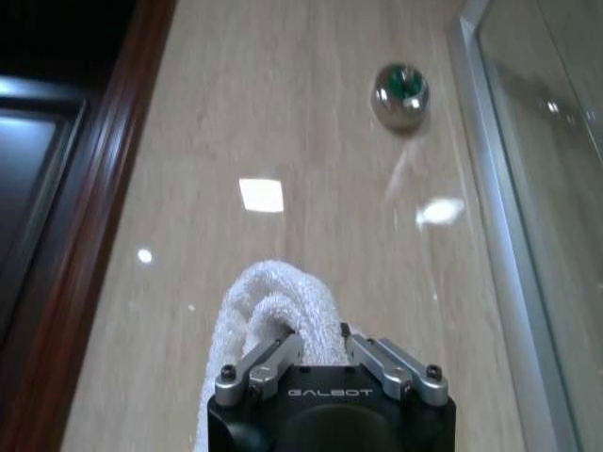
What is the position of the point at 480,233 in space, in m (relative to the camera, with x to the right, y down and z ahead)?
(0.240, 0.003, 0.418)

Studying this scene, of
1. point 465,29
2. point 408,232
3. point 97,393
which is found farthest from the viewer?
point 465,29

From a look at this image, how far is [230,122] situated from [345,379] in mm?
387

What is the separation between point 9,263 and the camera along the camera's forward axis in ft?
1.554

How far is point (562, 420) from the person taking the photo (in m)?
0.324

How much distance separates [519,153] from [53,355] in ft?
1.955

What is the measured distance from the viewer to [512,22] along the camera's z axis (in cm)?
44.6

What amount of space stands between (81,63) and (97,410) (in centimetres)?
51.8

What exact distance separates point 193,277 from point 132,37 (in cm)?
32.7

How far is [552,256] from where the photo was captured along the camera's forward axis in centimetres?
37.0

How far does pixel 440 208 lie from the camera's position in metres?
0.428

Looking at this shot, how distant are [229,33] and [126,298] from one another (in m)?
0.360

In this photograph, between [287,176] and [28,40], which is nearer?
[287,176]

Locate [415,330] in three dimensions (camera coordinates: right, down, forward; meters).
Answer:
(0.133, 0.092, 0.372)

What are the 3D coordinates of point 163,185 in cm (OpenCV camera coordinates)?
(-19.2, -4.6, 41.5)

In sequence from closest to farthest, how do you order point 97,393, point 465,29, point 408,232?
point 97,393, point 408,232, point 465,29

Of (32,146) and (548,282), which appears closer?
(548,282)

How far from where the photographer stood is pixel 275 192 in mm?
423

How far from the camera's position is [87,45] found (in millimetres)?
588

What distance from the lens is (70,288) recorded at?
0.347m

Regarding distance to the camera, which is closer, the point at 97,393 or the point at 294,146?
the point at 97,393

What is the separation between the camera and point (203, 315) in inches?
14.36

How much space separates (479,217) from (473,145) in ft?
0.293
